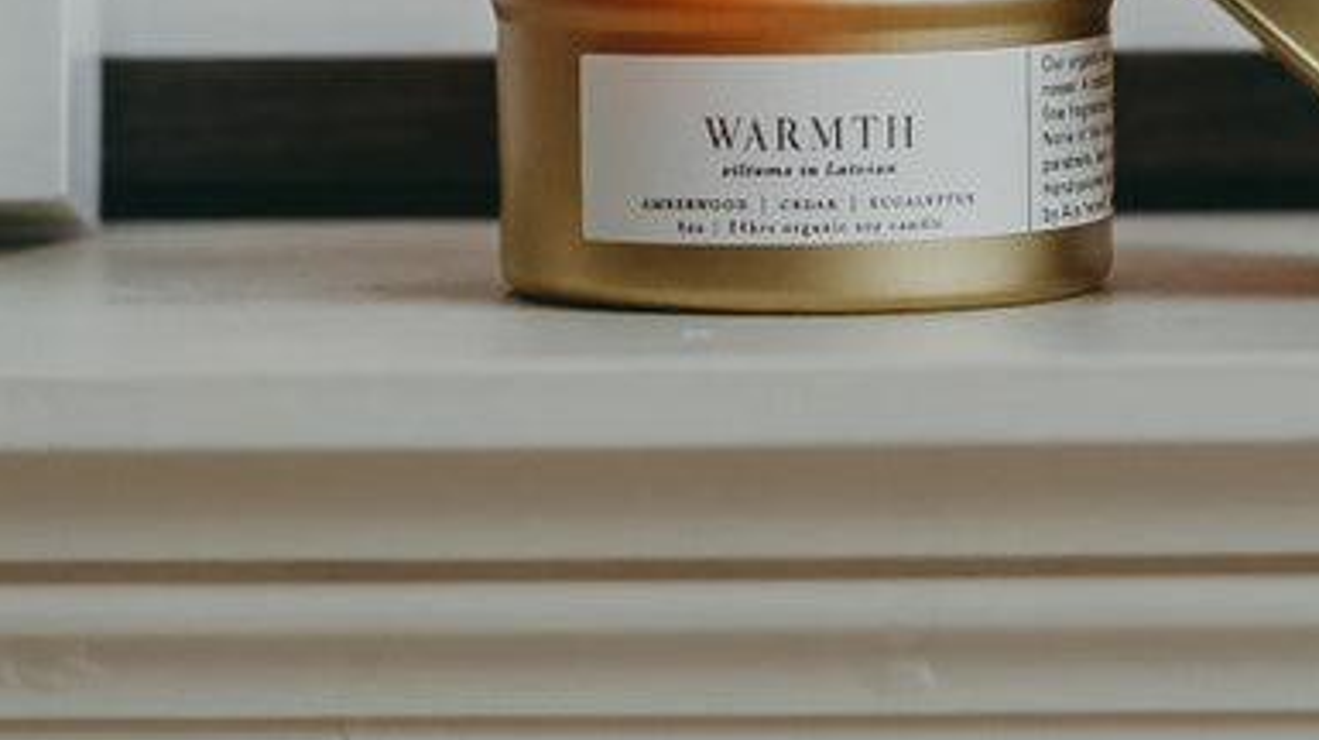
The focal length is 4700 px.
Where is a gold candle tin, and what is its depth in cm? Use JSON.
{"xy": [806, 90], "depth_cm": 58.5}
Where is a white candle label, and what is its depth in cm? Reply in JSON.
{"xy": [841, 149], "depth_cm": 58.6}
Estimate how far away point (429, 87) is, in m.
0.696
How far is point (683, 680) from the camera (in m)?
0.556
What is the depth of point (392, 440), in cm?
54.3
